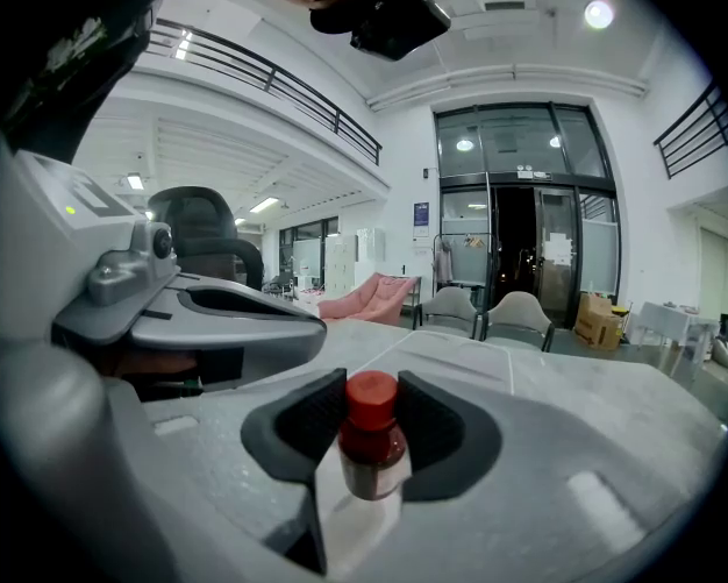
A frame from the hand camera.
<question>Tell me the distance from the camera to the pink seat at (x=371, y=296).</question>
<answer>175 cm</answer>
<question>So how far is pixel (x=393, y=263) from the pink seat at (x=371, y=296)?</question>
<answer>195 cm</answer>
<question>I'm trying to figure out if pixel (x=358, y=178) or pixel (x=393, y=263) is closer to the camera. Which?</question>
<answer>pixel (x=358, y=178)</answer>
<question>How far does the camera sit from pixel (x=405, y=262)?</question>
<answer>338 cm</answer>
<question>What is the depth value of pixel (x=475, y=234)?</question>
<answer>268 cm</answer>
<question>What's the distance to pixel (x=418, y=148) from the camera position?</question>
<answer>284 cm</answer>
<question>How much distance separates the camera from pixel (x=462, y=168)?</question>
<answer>271 cm</answer>
